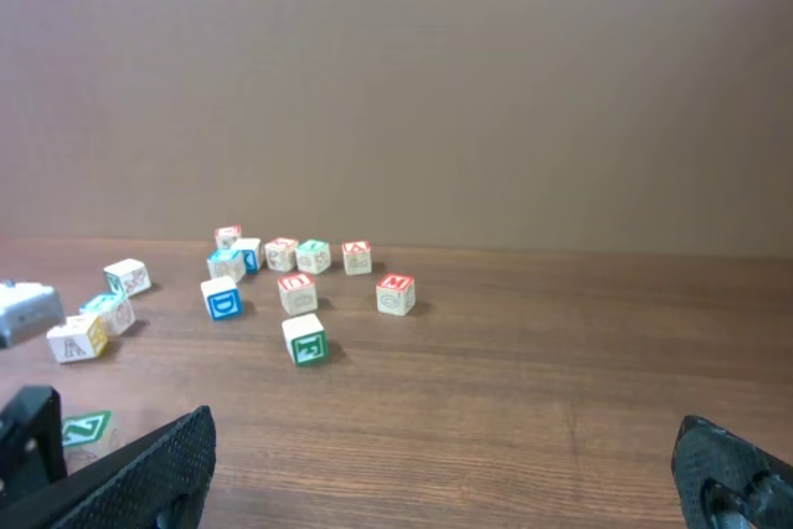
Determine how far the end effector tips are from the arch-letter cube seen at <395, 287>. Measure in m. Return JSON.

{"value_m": 0.389}

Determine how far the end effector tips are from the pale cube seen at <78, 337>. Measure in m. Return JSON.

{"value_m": 0.446}

